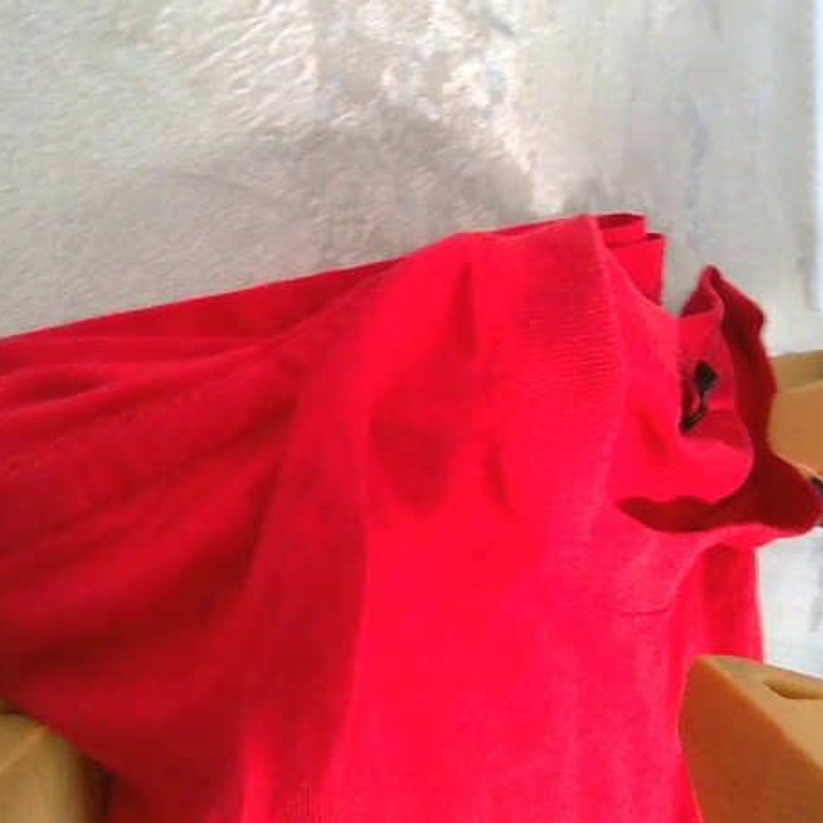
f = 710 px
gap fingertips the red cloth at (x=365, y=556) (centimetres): 2
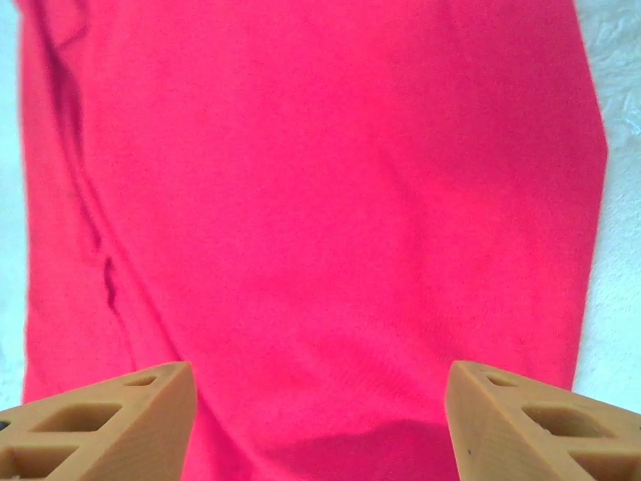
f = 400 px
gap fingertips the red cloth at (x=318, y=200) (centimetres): 13
